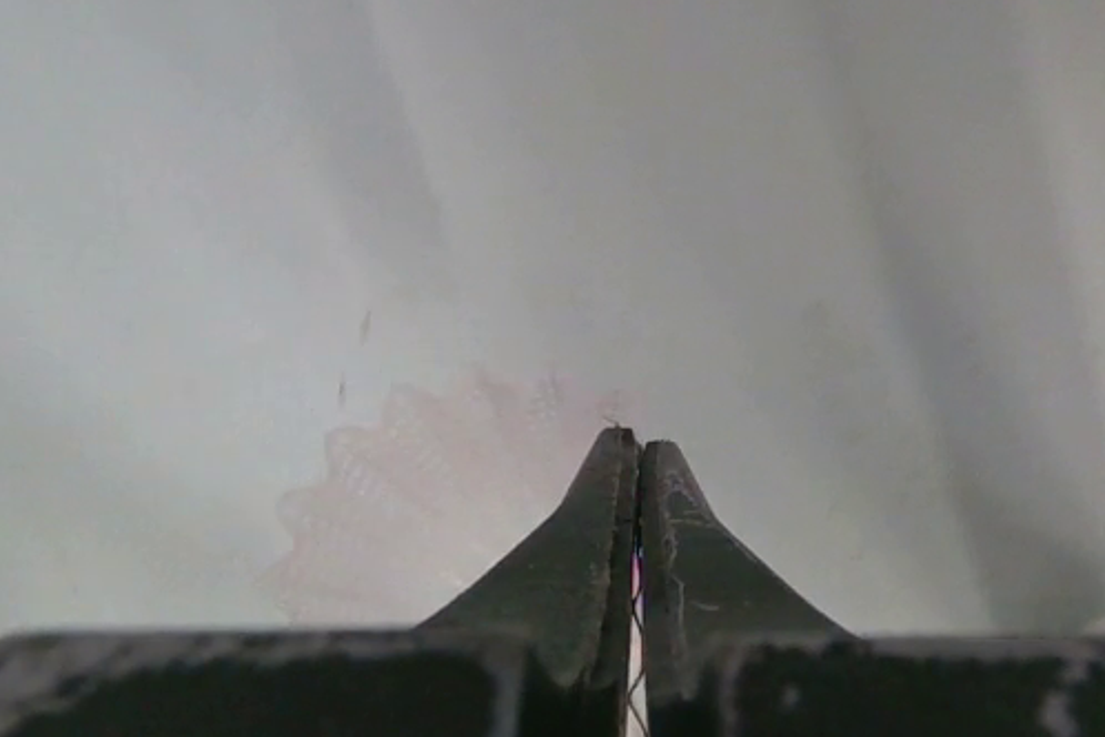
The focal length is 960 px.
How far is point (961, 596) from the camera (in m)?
0.33
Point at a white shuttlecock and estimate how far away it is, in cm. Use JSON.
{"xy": [449, 480], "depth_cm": 27.3}
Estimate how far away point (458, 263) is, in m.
0.27
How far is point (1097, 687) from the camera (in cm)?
3.3
